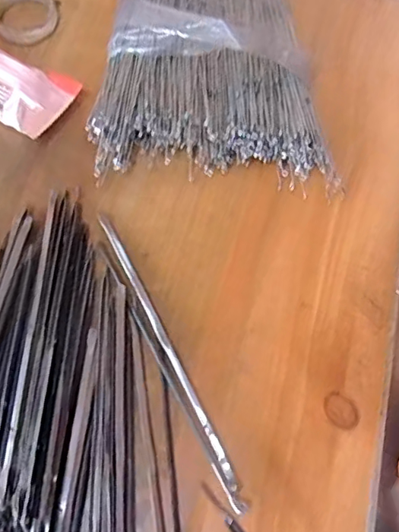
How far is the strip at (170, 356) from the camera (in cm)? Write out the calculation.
Edges: (99, 217), (243, 514)
Real span ≈ 18.3 cm
Apparent span = √((243 - 99)² + (514 - 217)²) = 330 px
Focal length ≈ 520 px
Depth = focal length · real span / apparent span = 520 · 18.3 / 330 = 28.8 cm
